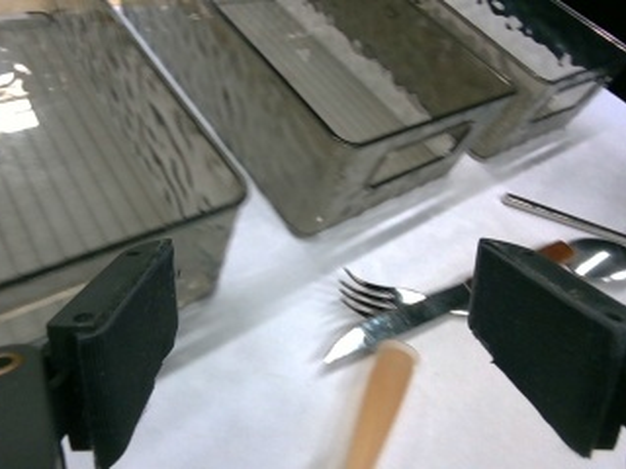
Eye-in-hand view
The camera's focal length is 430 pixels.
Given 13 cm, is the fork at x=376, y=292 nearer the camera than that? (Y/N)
N

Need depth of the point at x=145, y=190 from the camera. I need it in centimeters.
About 23.5 cm

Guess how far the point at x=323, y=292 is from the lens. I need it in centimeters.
About 23.3 cm

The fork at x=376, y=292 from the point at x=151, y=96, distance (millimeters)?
About 154 mm

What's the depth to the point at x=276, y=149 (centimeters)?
About 23.1 cm

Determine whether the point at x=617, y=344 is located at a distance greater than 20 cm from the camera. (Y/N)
N

